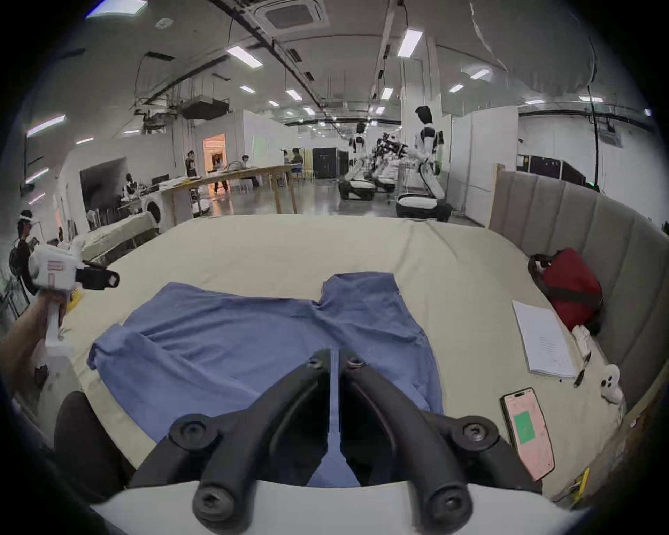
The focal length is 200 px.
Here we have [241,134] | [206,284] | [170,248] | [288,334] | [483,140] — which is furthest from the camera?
[241,134]

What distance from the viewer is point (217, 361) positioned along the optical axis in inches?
10.32

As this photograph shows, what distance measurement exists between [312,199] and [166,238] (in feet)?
11.201

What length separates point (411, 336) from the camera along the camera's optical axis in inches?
11.70

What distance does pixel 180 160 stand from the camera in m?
5.121

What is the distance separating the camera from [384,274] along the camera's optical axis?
0.443m

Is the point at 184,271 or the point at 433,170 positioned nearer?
the point at 184,271

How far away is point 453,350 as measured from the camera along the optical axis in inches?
11.02

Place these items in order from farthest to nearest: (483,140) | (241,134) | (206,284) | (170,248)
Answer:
1. (241,134)
2. (483,140)
3. (170,248)
4. (206,284)

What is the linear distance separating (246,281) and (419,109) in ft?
8.593

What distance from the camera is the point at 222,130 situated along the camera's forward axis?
5212 mm

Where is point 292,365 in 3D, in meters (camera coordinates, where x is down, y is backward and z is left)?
(0.145, -0.269, 0.063)

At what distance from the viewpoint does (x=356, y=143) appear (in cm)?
309.3

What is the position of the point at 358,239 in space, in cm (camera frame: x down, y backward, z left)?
(-10.3, -71.2, -8.5)

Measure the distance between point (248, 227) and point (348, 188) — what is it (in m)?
2.953

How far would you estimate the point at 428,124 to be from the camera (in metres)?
1.747

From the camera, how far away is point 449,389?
8.66 inches

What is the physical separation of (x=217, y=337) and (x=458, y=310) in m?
0.482

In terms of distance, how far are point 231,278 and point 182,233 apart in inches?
30.41

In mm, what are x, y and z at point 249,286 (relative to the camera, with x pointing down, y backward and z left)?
(45, -453, 208)

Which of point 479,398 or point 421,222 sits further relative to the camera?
point 421,222

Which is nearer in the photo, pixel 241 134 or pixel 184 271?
pixel 184 271

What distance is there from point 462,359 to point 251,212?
11.948 feet
